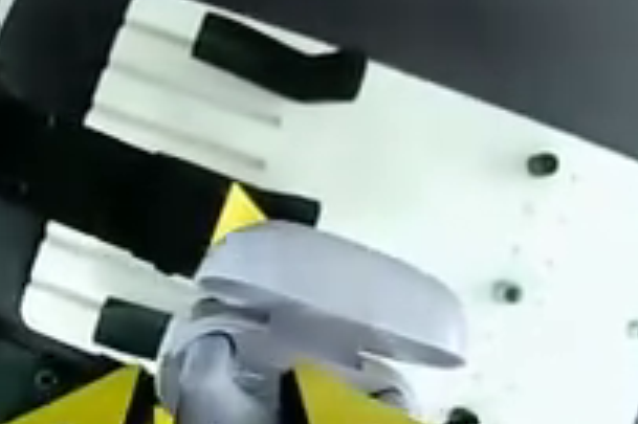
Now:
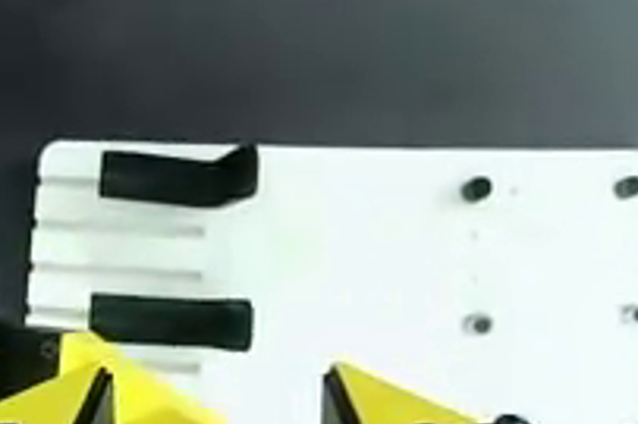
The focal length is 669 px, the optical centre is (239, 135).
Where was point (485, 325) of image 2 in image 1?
[514, 295]
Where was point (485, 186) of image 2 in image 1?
[551, 164]
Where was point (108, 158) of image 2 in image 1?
[210, 21]
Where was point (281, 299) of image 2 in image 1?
[348, 209]
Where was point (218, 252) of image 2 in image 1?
[289, 146]
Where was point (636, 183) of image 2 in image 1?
out of view
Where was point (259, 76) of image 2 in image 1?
out of view
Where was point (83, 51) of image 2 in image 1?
out of view
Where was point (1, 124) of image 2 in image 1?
out of view
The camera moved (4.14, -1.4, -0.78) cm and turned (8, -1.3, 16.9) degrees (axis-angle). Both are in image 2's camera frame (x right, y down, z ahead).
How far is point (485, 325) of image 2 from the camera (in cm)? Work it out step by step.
Match in image 1: (514, 295)
Lens distortion: too large to triangulate
Estimated depth ≈ 26.8 cm
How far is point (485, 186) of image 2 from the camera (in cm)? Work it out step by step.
Match in image 1: (551, 164)
Lens distortion: too large to triangulate
Estimated depth ≈ 27.9 cm
